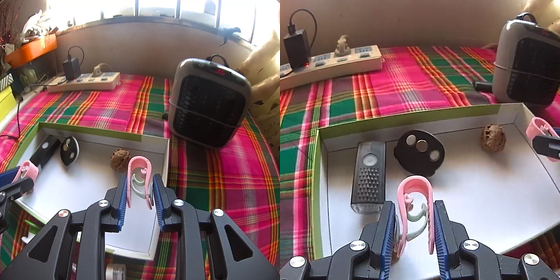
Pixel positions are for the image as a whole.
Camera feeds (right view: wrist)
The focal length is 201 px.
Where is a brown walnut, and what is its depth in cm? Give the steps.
Pixel: (493, 137)
Edge pixels: (492, 124), (492, 154)
Span in pixels = 154 - 124 = 30 px
Physical span ~ 3.1 cm
Depth = focal length * physical span / span in pixels = 201 * 3.1 / 30 = 20.8 cm
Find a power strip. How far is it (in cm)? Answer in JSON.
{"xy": [321, 68], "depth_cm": 29.5}
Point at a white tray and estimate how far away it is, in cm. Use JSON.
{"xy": [494, 195], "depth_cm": 17.6}
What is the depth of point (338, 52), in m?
0.318
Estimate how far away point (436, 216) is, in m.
0.103
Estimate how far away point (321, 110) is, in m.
0.252
